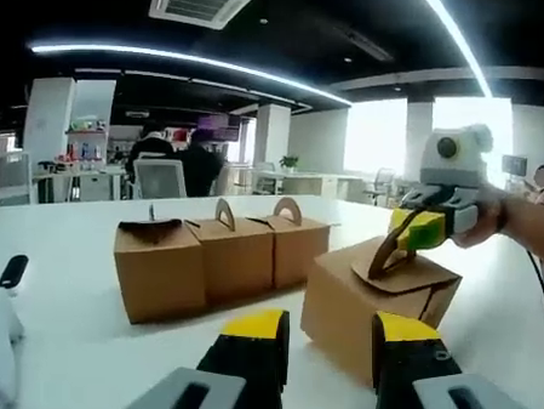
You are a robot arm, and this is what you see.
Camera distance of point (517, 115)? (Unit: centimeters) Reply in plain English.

Seen from the camera, point (517, 115) lies at a depth of 252.3 cm.

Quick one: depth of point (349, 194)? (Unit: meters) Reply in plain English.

Seen from the camera, point (349, 194) lies at a depth of 4.690 m.

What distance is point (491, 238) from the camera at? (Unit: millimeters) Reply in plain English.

Point (491, 238) appears at a camera distance of 568 mm.

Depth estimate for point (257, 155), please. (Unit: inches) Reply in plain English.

Measured from the camera, point (257, 155) is 237.1 in away.

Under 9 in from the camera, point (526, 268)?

Nope.

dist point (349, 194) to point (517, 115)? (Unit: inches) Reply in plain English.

Between point (349, 194) and point (517, 115), the distance is 139.0 in.

